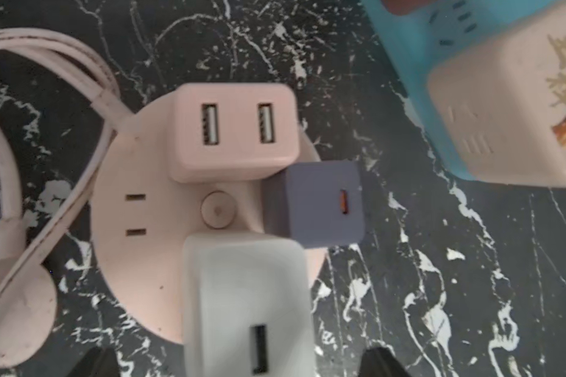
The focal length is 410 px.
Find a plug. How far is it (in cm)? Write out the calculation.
Pixel: (236, 122)
Edges: (168, 133), (298, 133)
Apparent size = 298 - 168 = 130 px
Physical size ≈ 3.9 cm
Distance = focal length * physical size / apparent size = 410 * 3.9 / 130 = 12.3 cm
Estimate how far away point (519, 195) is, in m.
0.22
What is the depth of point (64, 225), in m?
0.16
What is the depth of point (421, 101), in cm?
20.9
